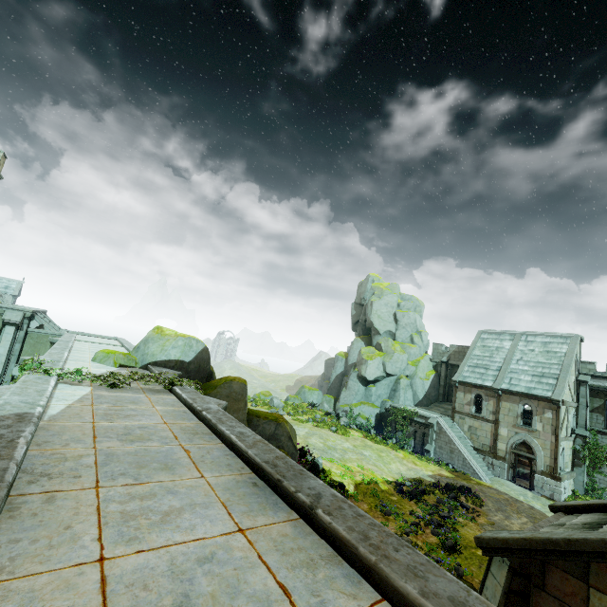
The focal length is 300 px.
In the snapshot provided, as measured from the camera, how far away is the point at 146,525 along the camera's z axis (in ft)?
10.2

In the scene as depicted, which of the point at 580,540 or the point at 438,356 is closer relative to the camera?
the point at 580,540

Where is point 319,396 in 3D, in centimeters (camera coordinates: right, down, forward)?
(199, 1186, 3853)

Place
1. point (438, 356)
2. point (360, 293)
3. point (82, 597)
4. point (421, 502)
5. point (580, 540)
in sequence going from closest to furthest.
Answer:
point (82, 597) → point (580, 540) → point (421, 502) → point (438, 356) → point (360, 293)

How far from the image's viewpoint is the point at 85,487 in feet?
11.8

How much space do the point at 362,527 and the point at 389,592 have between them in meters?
0.76

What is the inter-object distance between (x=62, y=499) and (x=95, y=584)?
1403 millimetres

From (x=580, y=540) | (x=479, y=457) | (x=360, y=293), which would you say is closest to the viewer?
(x=580, y=540)

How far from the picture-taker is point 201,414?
6895mm

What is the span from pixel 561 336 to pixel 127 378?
34.8 metres

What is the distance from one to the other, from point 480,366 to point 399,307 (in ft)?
43.4

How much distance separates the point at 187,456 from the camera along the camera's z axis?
4.96 m

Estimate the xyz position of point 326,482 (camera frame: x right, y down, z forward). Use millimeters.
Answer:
(1309, 10069, 17094)

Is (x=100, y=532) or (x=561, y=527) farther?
(x=561, y=527)

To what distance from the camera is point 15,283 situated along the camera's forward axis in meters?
61.3

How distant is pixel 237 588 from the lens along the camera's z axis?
2.53m

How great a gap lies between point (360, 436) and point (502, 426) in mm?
12437

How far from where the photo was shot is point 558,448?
2353 centimetres

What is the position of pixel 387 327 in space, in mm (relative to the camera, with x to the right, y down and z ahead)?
(11183, 3222, 40438)

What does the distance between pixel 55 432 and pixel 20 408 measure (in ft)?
2.62

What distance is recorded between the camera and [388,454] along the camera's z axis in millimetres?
25891

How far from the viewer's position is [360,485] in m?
18.4

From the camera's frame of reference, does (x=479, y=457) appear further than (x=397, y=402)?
No
